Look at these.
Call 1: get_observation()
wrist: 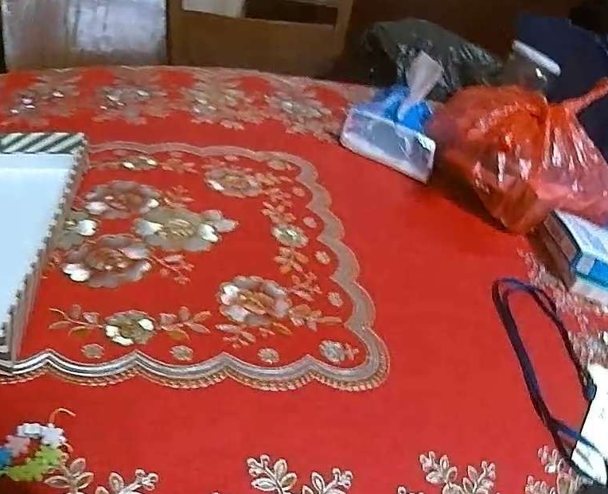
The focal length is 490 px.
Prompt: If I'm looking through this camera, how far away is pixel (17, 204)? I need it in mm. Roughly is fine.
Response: Seen from the camera, pixel (17, 204) lies at a depth of 340 millimeters.

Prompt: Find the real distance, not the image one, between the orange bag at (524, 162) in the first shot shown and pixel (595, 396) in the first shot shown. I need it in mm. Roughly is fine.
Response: The segment joining the orange bag at (524, 162) in the first shot shown and pixel (595, 396) in the first shot shown has a length of 230 millimeters.

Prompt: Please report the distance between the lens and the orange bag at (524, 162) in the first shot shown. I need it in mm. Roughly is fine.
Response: From the lens, the orange bag at (524, 162) in the first shot shown is about 464 millimeters away.

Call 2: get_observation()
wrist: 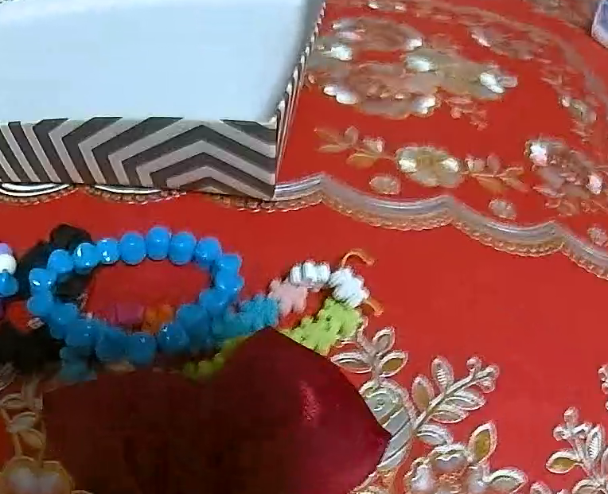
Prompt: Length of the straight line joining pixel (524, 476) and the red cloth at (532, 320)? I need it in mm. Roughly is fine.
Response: The distance separating pixel (524, 476) and the red cloth at (532, 320) is roughly 57 millimeters.

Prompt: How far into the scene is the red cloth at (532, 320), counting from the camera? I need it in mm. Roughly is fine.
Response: The red cloth at (532, 320) is at a depth of 165 millimeters.

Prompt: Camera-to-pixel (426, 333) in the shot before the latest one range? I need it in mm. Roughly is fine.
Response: By my estimate, pixel (426, 333) in the shot before the latest one is 344 millimeters from the camera.

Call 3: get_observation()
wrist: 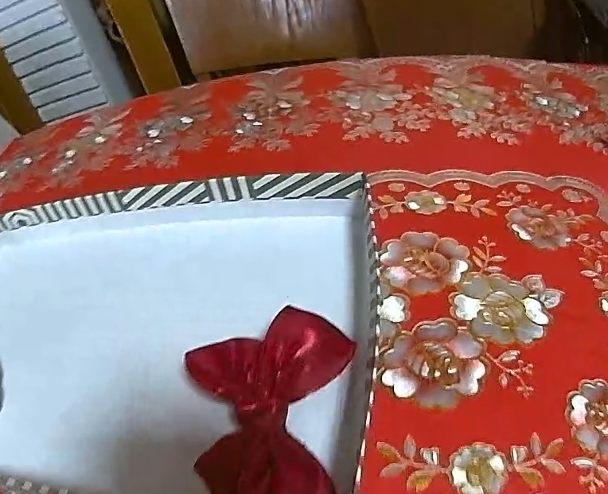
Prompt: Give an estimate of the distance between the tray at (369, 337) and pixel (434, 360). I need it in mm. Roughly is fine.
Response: The Euclidean distance from the tray at (369, 337) to pixel (434, 360) measures 45 millimeters.

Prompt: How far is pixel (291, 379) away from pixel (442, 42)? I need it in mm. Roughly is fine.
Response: The distance of pixel (291, 379) from pixel (442, 42) is about 819 millimeters.

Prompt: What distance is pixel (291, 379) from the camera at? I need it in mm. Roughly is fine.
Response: By my estimate, pixel (291, 379) is 230 millimeters from the camera.

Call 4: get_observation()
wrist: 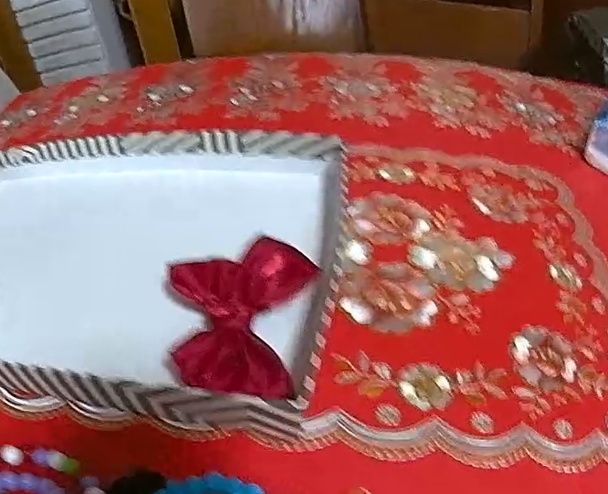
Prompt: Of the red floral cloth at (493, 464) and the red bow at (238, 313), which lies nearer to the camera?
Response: Comparing the red floral cloth at (493, 464) with the red bow at (238, 313), the nearer to the camera is the red floral cloth.

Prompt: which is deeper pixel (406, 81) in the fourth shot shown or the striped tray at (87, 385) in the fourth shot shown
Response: Of the two, pixel (406, 81) in the fourth shot shown and the striped tray at (87, 385) in the fourth shot shown, the farther is pixel (406, 81) in the fourth shot shown.

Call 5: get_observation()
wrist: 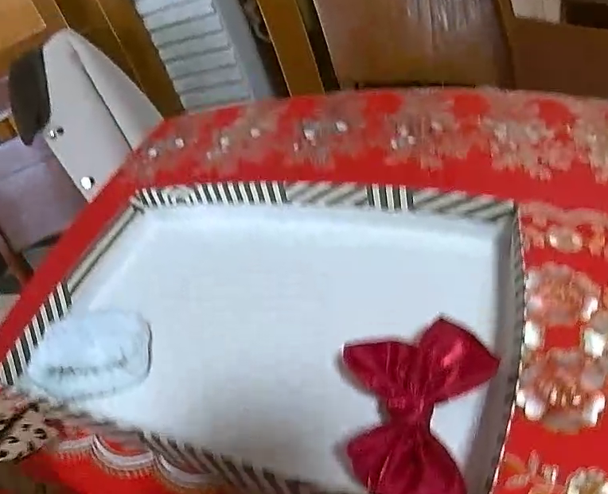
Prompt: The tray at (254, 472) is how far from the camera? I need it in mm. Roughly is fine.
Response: The tray at (254, 472) appears at a camera distance of 208 millimeters.

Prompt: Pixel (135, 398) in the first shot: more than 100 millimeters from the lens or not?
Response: Yes.

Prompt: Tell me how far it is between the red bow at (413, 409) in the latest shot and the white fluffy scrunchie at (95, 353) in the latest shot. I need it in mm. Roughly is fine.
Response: The red bow at (413, 409) in the latest shot and the white fluffy scrunchie at (95, 353) in the latest shot sit about 202 millimeters from each other.

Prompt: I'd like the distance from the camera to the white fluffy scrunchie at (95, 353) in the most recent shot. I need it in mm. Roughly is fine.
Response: The range from the camera to the white fluffy scrunchie at (95, 353) in the most recent shot is 294 millimeters.

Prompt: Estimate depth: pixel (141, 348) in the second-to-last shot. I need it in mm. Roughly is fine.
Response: The z-distance from the camera to pixel (141, 348) in the second-to-last shot is 262 millimeters.

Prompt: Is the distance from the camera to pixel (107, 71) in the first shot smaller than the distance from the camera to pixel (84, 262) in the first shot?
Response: No.

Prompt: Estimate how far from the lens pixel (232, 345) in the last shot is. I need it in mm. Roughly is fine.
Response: The camera is separated from pixel (232, 345) in the last shot by 314 millimeters.

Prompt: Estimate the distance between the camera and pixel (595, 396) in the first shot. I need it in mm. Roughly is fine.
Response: Pixel (595, 396) in the first shot sits 348 millimeters from the camera.

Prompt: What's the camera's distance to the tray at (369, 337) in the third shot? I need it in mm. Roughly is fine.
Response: The estimated depth of the tray at (369, 337) in the third shot from the camera is 238 millimeters.

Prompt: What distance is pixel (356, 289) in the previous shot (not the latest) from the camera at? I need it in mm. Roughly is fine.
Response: Along the camera's viewing axis, pixel (356, 289) in the previous shot (not the latest) is 300 millimeters out.

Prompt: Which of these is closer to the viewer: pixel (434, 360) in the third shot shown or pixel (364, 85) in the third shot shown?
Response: Between pixel (434, 360) in the third shot shown and pixel (364, 85) in the third shot shown, the one more in the foreground is pixel (434, 360) in the third shot shown.

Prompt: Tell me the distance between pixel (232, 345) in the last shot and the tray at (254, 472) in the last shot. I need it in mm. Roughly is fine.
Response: A straight line from pixel (232, 345) in the last shot to the tray at (254, 472) in the last shot would be 115 millimeters long.

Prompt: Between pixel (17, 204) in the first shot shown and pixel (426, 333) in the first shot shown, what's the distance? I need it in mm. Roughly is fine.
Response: The Euclidean distance from pixel (17, 204) in the first shot shown to pixel (426, 333) in the first shot shown measures 323 millimeters.

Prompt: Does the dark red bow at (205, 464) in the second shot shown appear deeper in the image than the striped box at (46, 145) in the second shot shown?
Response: No.

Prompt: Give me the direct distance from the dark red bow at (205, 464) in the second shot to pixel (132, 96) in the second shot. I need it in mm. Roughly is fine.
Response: The dark red bow at (205, 464) in the second shot and pixel (132, 96) in the second shot sit about 196 millimeters from each other.

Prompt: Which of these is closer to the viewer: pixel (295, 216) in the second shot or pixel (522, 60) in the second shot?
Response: Between pixel (295, 216) in the second shot and pixel (522, 60) in the second shot, the one more in the foreground is pixel (295, 216) in the second shot.

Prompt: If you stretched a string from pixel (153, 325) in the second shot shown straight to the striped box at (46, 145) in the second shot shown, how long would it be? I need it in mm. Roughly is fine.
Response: Going straight from pixel (153, 325) in the second shot shown to the striped box at (46, 145) in the second shot shown covers 91 millimeters.

